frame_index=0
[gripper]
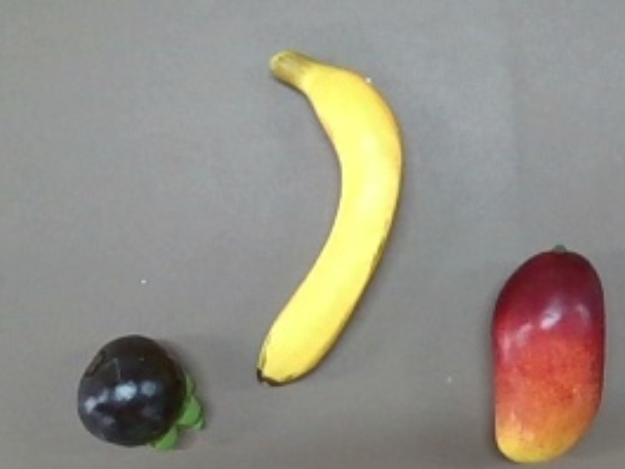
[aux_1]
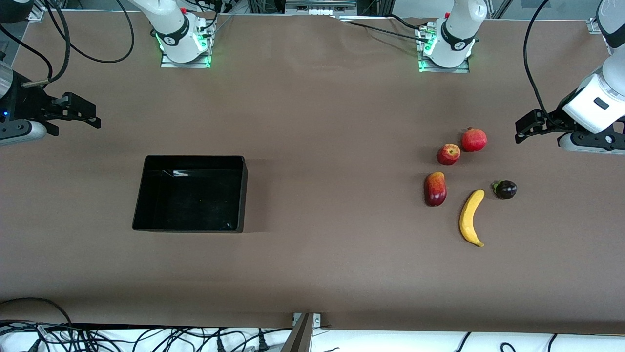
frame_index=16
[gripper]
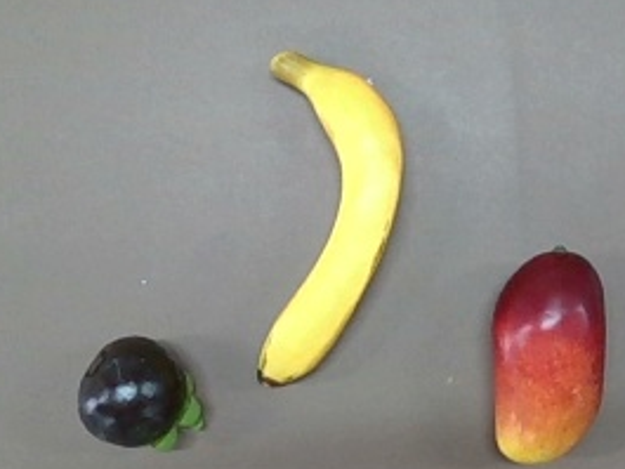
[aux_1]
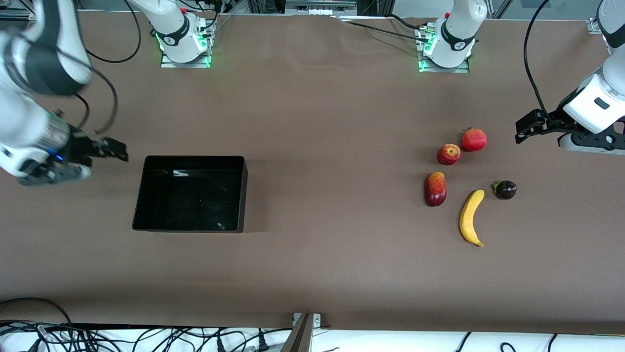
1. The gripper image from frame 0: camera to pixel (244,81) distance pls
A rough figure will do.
The range from the camera to pixel (244,81) is 22 inches.
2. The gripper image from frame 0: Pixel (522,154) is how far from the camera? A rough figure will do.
Looking through the camera, pixel (522,154) is about 21 inches away.
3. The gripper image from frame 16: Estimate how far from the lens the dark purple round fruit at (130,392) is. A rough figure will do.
Looking through the camera, the dark purple round fruit at (130,392) is about 20 inches away.
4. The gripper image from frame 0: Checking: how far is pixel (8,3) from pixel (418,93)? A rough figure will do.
As the crow flies, pixel (8,3) to pixel (418,93) is 10 inches.
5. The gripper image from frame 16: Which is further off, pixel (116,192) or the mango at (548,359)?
Of the pair pixel (116,192) and the mango at (548,359), the one farther out is pixel (116,192).
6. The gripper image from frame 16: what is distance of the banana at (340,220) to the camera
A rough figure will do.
Looking through the camera, the banana at (340,220) is about 20 inches away.
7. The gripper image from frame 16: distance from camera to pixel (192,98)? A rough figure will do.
The z-distance from the camera to pixel (192,98) is 22 inches.
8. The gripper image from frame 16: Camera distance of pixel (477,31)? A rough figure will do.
The z-distance from the camera to pixel (477,31) is 21 inches.
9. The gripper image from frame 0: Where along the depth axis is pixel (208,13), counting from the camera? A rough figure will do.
Pixel (208,13) lies at roughly 22 inches from the camera.
